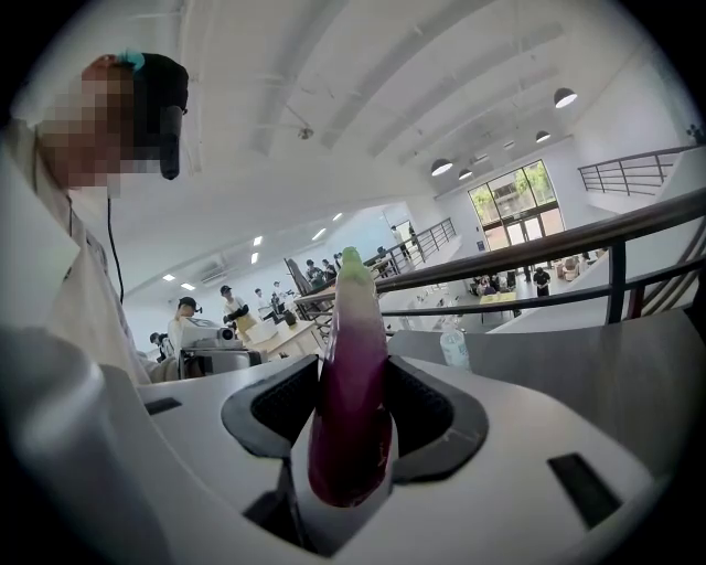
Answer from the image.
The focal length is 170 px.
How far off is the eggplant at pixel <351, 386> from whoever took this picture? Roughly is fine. 0.1 m
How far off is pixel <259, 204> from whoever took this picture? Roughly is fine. 2.3 m
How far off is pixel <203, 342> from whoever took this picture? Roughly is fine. 0.2 m
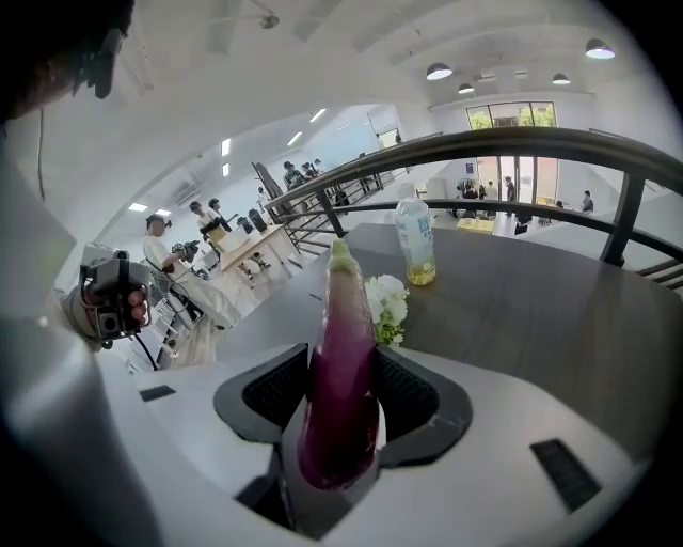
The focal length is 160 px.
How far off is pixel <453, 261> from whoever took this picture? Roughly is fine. 0.4 m
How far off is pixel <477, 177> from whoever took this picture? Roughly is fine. 4.6 m
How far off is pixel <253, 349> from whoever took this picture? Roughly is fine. 0.4 m
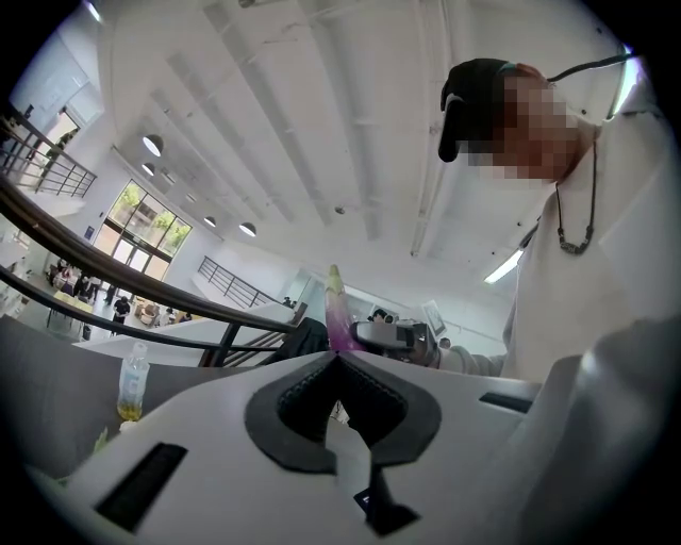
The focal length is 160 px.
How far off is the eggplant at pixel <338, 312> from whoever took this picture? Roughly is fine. 0.2 m
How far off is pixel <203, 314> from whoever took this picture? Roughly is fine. 0.6 m
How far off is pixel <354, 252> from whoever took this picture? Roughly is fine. 4.4 m
